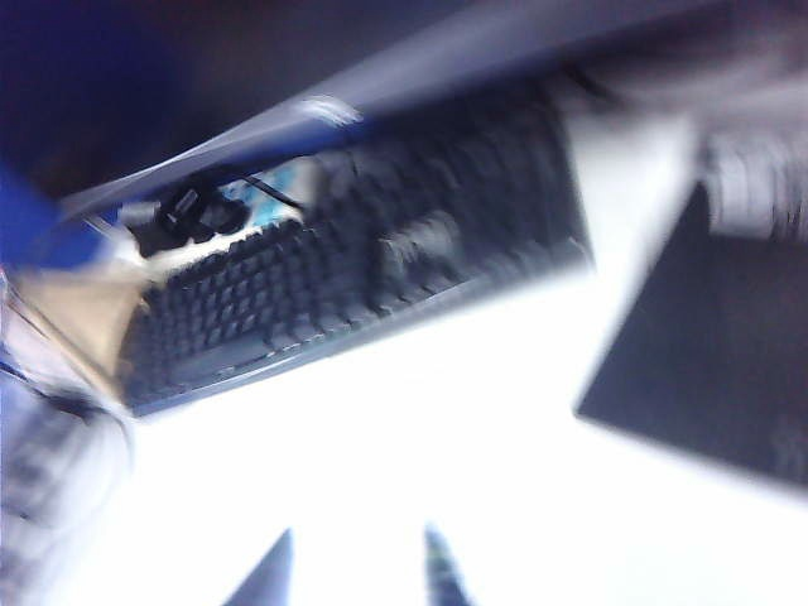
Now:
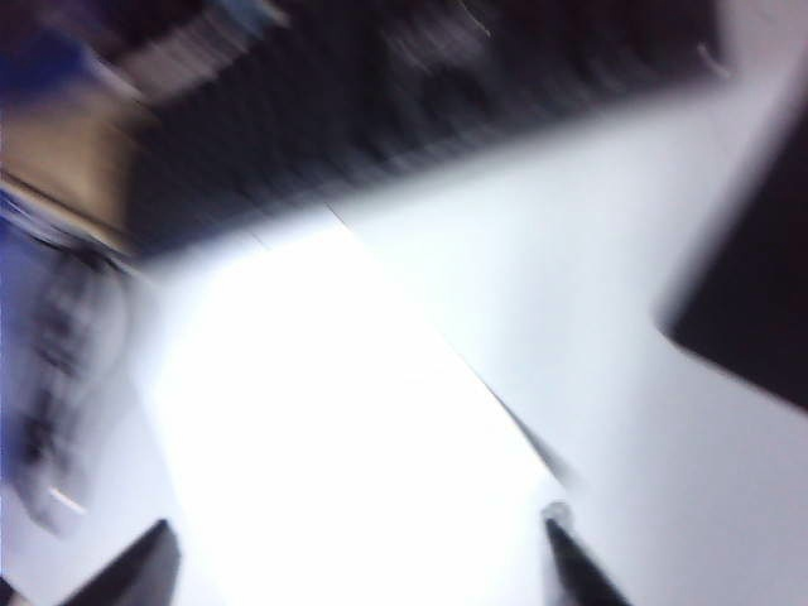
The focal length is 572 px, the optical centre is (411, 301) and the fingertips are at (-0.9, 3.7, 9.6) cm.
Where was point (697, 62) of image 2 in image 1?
[571, 247]
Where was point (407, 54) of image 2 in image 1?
[401, 250]
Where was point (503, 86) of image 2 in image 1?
[465, 267]
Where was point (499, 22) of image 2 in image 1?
[462, 231]
